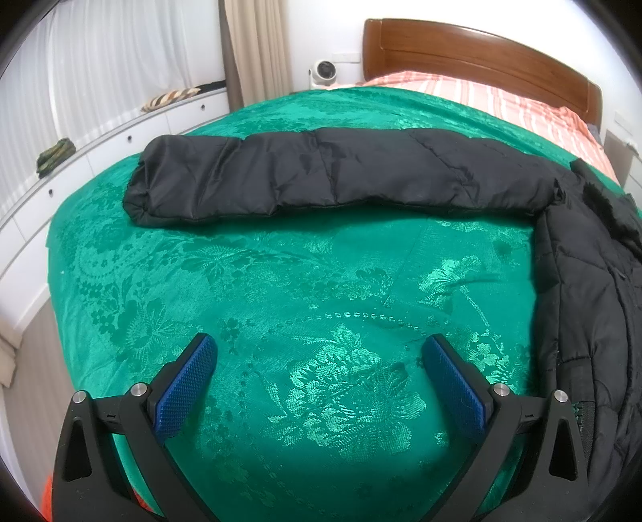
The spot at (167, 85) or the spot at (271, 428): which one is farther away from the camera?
spot at (167, 85)
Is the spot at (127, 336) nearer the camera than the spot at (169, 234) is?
yes
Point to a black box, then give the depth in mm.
no black box in this image
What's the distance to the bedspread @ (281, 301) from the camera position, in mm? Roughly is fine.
123
